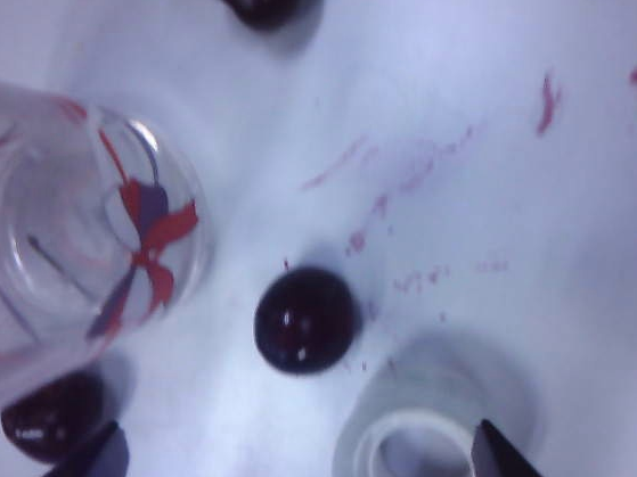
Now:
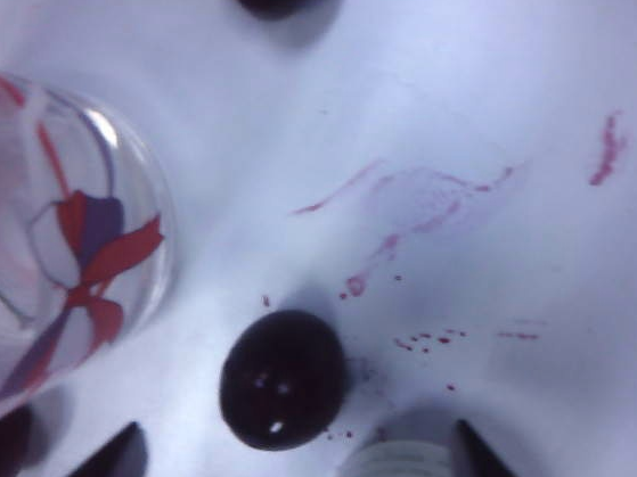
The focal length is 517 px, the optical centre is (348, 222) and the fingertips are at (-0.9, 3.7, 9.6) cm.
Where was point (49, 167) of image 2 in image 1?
[111, 161]
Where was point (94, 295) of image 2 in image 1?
[151, 259]
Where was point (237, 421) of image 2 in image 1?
[271, 352]
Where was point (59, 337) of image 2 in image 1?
[129, 291]
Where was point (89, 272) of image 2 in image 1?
[147, 240]
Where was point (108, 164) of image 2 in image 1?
[152, 161]
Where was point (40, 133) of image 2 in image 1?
[102, 138]
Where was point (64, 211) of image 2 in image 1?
[125, 193]
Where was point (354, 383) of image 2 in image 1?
[363, 322]
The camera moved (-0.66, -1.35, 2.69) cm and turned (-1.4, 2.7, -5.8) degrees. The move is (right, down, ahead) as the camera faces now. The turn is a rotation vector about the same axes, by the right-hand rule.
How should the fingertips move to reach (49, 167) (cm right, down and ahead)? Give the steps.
Match in image 1: (111, 161)
Lens distortion: small
With the camera's turn undone = (111, 161) rotated by (1.4, -2.7, 5.8) degrees = (88, 121)
Shift in y = 121 − 167 = -46 px
Pixels from centre = 121 − 222 = -101 px
Depth = (focal length × move down − pixels from centre × move ahead) / shift = (517 × (-1.35) − (-101) × 2.69) / (-46) = (-697.95 − (-271.69)) / (-46) = -426.26 / (-46) = 9.3 cm
Right of the camera = (x − centre x) × depth / focal length = (49 − 348) × 9.3 / 517 = -5.4 cm
Down from the camera = (y − centre y) × depth / focal length = (167 − 222) × 9.3 / 517 = -1.0 cm
Offset = (right, down, depth) − fingertips = (-5.4, -1.0, 9.3) − (-0.9, 3.7, 9.6) = (-4.5, -4.7, -0.3) cm
Between the fingers? no
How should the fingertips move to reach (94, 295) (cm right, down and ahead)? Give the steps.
Match in image 1: (151, 259)
Lens distortion: small
With the camera's turn undone = (151, 259) rotated by (1.4, -2.7, 5.8) degrees = (121, 225)
Shift in y = 225 − 295 = -70 px
Pixels from centre = 225 − 222 = 3 px
Depth = (focal length × move down − pixels from centre × move ahead) / shift = (517 × (-1.35) − 3 × 2.69) / (-70) = (-697.95 − 8.07) / (-70) = -706.02 / (-70) = 10.1 cm
Right of the camera = (x − centre x) × depth / focal length = (94 − 348) × 10.1 / 517 = -5.0 cm
Down from the camera = (y − centre y) × depth / focal length = (295 − 222) × 10.1 / 517 = 1.4 cm
Offset = (right, down, depth) − fingertips = (-5.0, 1.4, 10.1) − (-0.9, 3.7, 9.6) = (-4.1, -2.3, 0.5) cm
Between the fingers? no
